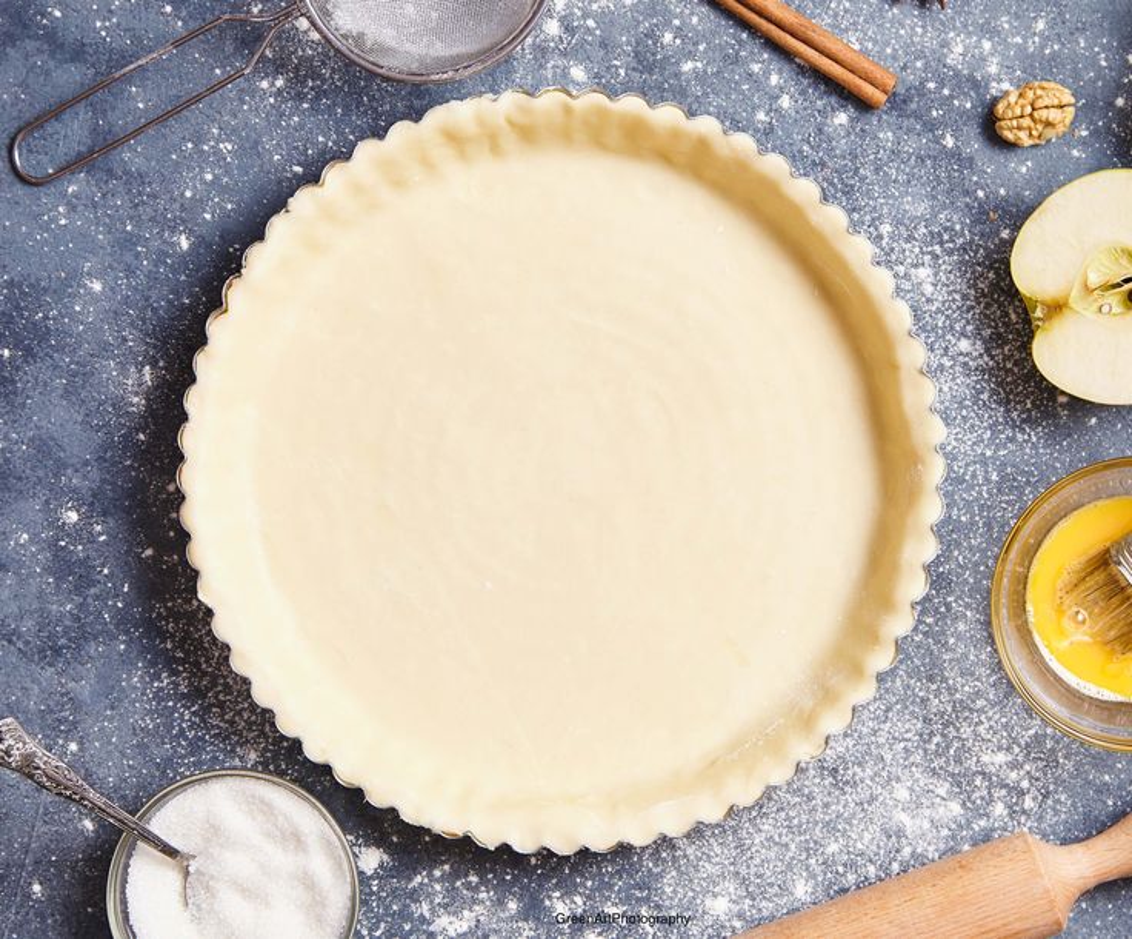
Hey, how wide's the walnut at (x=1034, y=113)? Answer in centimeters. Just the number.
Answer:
2.3
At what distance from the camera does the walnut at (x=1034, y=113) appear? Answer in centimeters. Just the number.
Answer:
63.8
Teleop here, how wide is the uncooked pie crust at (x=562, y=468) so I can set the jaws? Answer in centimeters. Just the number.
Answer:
27.2
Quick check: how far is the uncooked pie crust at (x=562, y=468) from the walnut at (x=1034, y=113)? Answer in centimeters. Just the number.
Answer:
22.1
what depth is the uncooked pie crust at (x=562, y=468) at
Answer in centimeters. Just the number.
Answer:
62.0
